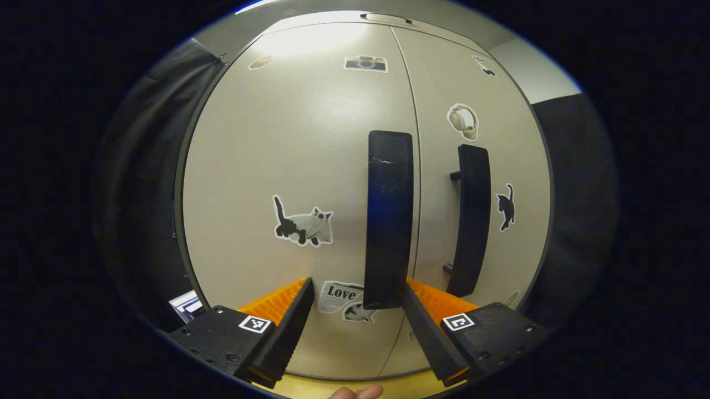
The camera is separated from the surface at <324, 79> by 14.3 cm.
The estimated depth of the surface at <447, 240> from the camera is 15.1 cm.
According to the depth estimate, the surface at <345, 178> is 14.5 cm from the camera.
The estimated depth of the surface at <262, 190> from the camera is 14.1 cm.
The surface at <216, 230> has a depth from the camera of 14.0 cm.
